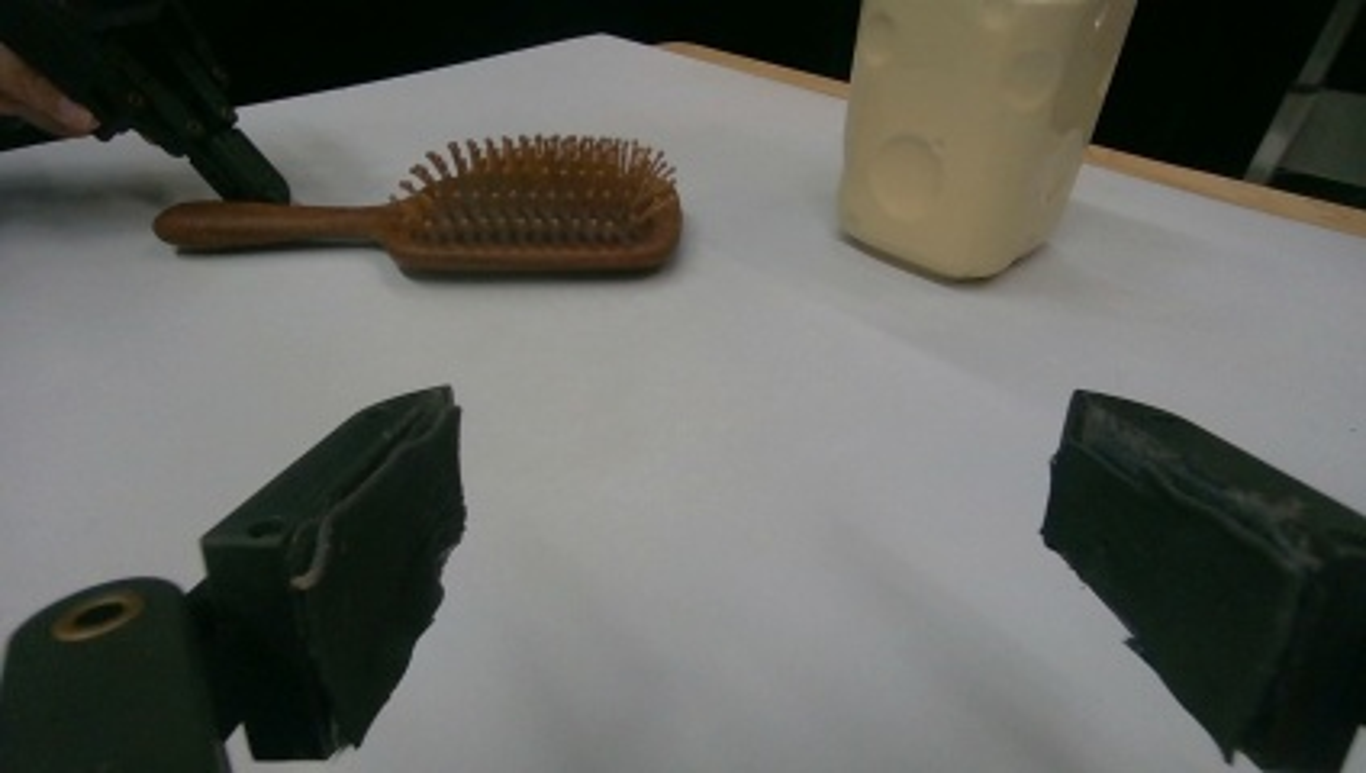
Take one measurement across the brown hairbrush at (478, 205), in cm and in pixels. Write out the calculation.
Actual span: about 23.5 cm
Edge pixels: (162, 213), (677, 200)
Span in the image = sqrt((677 - 162)^2 + (213 - 200)^2) = 515 px
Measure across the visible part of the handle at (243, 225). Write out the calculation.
Actual span: about 10.2 cm
Edge pixels: (156, 225), (381, 225)
Span in the image = 381 - 156 = 225 px
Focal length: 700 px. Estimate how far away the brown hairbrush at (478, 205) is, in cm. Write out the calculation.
Distance = focal length * actual span / span in the image = 700 * 23.5 / 515 = 31.9 cm
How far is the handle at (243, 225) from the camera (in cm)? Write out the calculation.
Distance = focal length * actual span / span in the image = 700 * 10.2 / 225 = 31.7 cm
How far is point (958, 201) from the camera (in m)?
0.27
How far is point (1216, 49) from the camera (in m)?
1.37
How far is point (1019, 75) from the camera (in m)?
0.24
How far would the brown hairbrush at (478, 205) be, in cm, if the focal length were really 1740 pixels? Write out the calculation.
Distance = focal length * actual span / span in the image = 1740 * 23.5 / 515 = 79.4 cm
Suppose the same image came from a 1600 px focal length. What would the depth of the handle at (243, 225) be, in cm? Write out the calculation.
Distance = focal length * actual span / span in the image = 1600 * 10.2 / 225 = 72.5 cm
